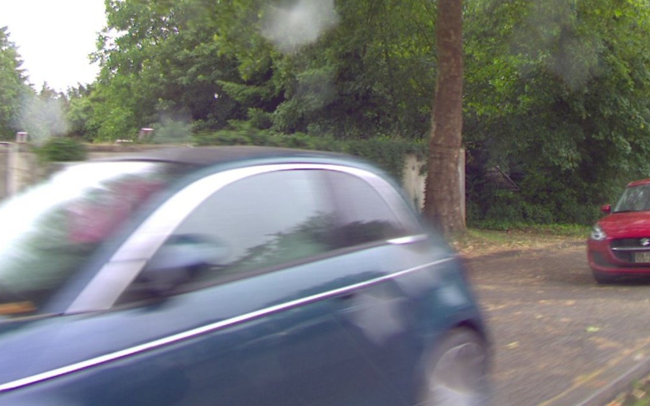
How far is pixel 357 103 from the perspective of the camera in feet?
89.8

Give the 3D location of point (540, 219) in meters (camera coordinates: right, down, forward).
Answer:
(6.64, 0.47, 21.11)

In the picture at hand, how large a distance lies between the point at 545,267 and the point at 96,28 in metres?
31.8

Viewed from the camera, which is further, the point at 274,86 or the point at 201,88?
the point at 201,88

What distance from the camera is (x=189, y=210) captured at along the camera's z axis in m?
3.63

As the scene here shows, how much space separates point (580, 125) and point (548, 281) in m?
11.6

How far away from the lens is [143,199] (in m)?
2.34

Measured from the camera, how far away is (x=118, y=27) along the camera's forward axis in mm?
35469

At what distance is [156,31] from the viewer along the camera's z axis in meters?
33.1

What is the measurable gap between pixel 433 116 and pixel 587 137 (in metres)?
10.6

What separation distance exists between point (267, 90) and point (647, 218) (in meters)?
19.7

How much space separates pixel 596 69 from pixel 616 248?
15361 millimetres

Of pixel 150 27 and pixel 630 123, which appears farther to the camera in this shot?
pixel 150 27

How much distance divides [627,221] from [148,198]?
27.4 feet

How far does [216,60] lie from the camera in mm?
34308

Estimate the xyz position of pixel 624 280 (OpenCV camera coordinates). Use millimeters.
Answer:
(4181, 1024, 9705)

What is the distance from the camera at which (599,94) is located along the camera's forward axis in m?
20.1

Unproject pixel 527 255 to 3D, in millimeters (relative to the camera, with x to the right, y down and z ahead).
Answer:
(3813, 950, 12920)

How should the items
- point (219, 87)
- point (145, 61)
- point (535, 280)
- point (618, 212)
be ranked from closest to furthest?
point (618, 212) → point (535, 280) → point (145, 61) → point (219, 87)

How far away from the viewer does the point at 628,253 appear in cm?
897

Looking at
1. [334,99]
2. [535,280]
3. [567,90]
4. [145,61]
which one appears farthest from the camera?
[145,61]

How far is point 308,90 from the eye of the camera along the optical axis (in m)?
24.5

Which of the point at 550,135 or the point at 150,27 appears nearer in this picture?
the point at 550,135
